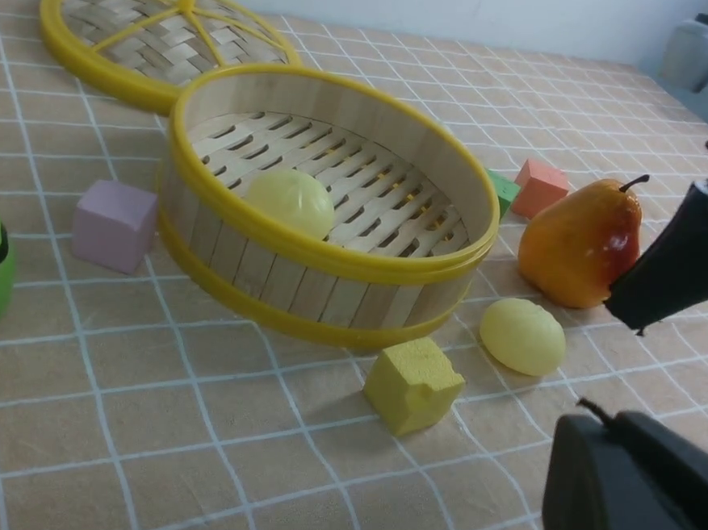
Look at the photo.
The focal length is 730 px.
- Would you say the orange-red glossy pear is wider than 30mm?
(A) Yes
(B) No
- (A)
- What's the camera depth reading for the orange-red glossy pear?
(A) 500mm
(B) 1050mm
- (A)
